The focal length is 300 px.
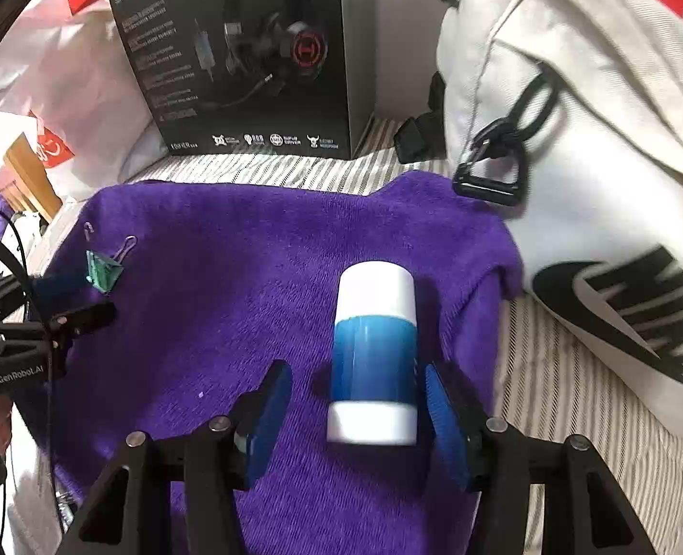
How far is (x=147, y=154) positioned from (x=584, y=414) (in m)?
0.447

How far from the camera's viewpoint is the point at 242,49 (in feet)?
0.525

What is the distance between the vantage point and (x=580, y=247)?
3.69 inches

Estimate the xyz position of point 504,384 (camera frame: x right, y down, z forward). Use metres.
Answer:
(0.085, 0.055, 0.130)

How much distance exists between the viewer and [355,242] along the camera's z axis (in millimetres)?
159

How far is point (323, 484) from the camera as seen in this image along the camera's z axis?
0.109 metres

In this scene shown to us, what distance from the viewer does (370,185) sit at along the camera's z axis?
217mm

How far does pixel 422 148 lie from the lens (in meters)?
0.218

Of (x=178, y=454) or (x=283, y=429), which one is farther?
(x=283, y=429)

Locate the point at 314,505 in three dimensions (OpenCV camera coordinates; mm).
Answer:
(-14, 102, 104)

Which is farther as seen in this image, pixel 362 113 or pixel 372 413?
pixel 362 113

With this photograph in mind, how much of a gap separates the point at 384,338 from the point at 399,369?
13 millimetres

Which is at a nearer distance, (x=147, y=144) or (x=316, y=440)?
(x=316, y=440)

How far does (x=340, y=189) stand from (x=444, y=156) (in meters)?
0.097

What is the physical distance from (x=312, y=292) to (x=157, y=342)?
0.103 m

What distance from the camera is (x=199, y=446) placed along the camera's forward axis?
6.1 centimetres

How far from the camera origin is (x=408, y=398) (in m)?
0.101
